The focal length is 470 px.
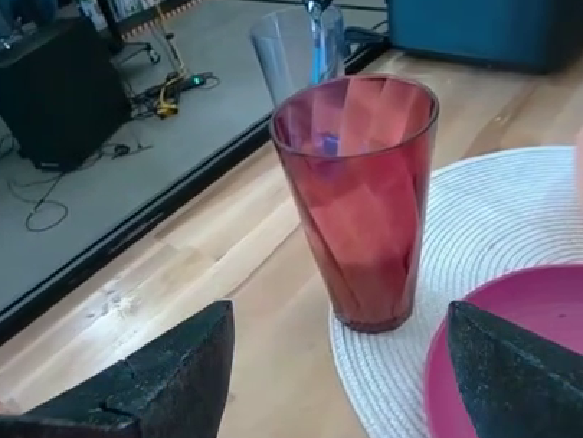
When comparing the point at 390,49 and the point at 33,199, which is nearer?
the point at 390,49

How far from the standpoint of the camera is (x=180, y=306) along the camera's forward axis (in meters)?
0.386

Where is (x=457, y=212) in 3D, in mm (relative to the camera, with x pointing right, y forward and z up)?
(144, 404, 5)

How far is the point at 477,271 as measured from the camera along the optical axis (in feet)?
1.150

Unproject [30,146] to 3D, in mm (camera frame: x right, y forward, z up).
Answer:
(-1335, 2416, 371)

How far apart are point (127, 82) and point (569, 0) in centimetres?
314.4

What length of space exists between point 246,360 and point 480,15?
47.7 centimetres

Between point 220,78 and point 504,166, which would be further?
point 220,78

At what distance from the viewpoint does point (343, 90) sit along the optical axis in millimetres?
284

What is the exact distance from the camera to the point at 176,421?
69 millimetres

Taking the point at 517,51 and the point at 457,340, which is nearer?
the point at 457,340

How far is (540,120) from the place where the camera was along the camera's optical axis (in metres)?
0.489

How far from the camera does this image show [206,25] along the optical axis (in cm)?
390.9

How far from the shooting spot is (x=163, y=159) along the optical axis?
2370mm

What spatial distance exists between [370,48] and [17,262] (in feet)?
5.982

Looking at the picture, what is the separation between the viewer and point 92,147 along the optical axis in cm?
256.5

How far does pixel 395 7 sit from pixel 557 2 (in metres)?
0.198

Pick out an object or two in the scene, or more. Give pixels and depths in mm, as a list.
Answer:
- tumbler (354, 192): 235 mm
